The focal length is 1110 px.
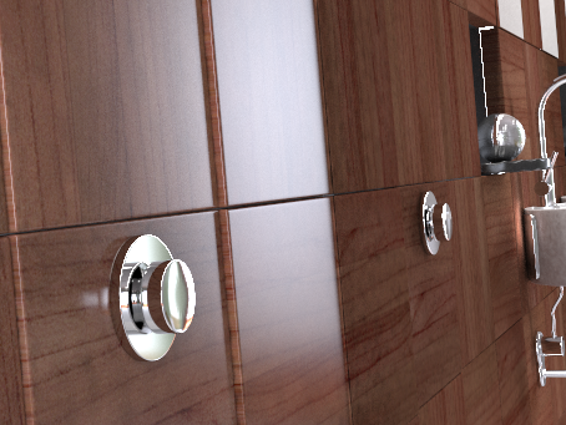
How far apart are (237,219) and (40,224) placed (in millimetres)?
310

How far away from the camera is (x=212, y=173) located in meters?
0.99

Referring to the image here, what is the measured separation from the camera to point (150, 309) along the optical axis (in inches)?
32.3

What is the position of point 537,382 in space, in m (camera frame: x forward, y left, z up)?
(1.20, -0.27, -0.18)

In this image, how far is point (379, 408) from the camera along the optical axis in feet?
4.15

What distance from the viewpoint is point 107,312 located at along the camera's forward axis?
2.64 feet

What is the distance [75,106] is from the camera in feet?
2.56

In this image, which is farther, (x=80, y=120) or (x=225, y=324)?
(x=225, y=324)

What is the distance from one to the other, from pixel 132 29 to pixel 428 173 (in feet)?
1.53

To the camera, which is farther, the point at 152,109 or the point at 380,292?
the point at 380,292

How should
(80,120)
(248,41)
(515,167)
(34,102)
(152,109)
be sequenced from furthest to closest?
(515,167) → (248,41) → (152,109) → (80,120) → (34,102)

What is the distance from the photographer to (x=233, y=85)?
1.03 meters

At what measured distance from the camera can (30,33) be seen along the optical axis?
0.74 metres

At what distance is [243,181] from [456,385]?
0.37m

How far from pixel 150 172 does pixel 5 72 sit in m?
0.20

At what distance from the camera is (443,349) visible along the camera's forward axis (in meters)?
1.24

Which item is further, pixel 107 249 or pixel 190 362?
pixel 190 362

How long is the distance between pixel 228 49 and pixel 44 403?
1.40 feet

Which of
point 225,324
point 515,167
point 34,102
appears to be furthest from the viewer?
point 515,167

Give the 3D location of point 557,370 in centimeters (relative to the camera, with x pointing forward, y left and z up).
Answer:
(119, -29, -17)

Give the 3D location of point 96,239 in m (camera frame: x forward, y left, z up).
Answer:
(0.80, 0.14, -0.02)

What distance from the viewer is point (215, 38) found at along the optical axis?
999 mm

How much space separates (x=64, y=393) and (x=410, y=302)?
0.58 m
